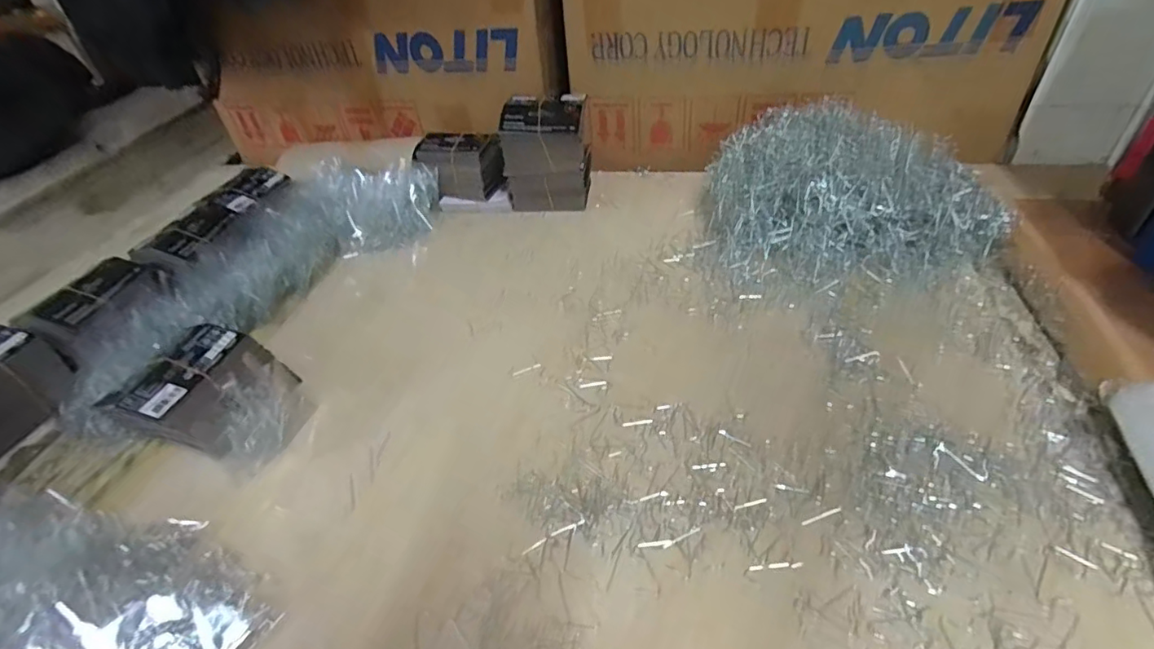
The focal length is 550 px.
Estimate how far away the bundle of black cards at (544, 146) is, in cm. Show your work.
Edge pixels: (544, 98), (544, 212)
Physical size ≈ 14.7 cm
Size in the image = 212 - 98 = 114 px
Distance from the camera = focal length · physical size / size in the image = 550 · 14.7 / 114 = 70.9 cm
